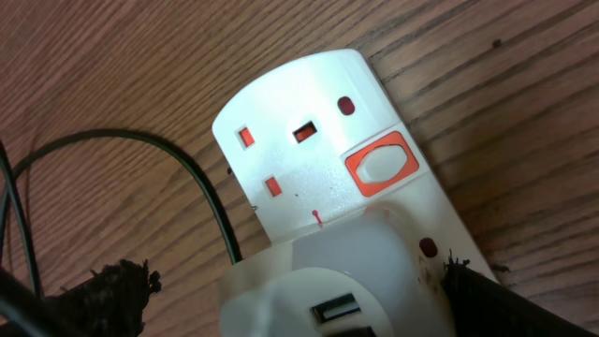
(1) Say which is more distant from the camera: the surface at (204, 168) or the surface at (15, 110).
Solution: The surface at (15, 110)
(2) Measured from the camera, is the surface at (596, 126) farther than the surface at (410, 300)? Answer yes or no.
Solution: Yes
(3) I'd like the distance from the camera to the surface at (253, 80).
Solution: 5.7 inches
